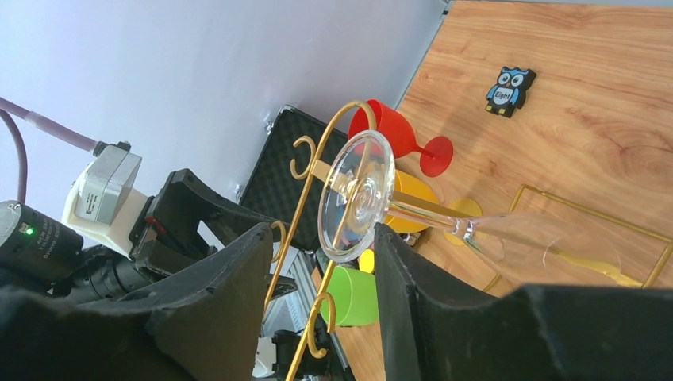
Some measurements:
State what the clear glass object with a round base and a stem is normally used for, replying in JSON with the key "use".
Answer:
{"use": "holding a drink such as wine"}
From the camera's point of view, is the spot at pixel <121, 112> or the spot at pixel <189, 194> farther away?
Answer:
spot at pixel <121, 112>
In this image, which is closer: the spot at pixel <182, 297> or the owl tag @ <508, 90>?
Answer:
spot at pixel <182, 297>
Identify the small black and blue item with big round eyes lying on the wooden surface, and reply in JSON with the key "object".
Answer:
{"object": "owl-shaped tag"}
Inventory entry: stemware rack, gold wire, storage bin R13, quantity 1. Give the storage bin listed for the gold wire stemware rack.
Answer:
The gold wire stemware rack is listed in storage bin R13.
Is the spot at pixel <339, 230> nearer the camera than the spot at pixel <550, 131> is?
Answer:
Yes.
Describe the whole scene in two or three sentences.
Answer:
A clear stemmed glass is held by its stem in a gold wire rack, seen between the dark fingers of a gripper. Red, yellow and green cups stand on a wood-grain table behind it, along with a small owl-shaped item. Black and white robotic equipment is visible on the left against a pale background.
